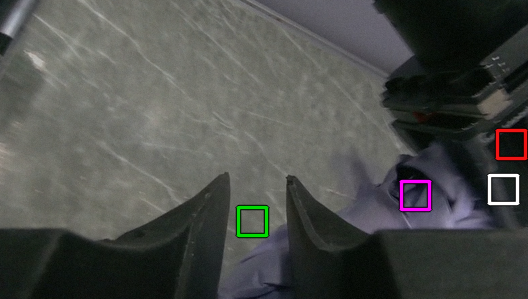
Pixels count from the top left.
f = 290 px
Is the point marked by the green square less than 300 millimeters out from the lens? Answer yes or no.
no
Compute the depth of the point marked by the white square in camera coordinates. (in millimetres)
I'd say 126 millimeters.
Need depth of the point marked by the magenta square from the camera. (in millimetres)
Maybe 143 millimeters.
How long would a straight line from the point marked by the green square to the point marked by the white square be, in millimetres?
351 millimeters
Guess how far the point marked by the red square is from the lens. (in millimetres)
Its depth is about 120 millimeters.
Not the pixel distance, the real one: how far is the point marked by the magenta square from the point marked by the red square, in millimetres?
My estimate is 44 millimeters.
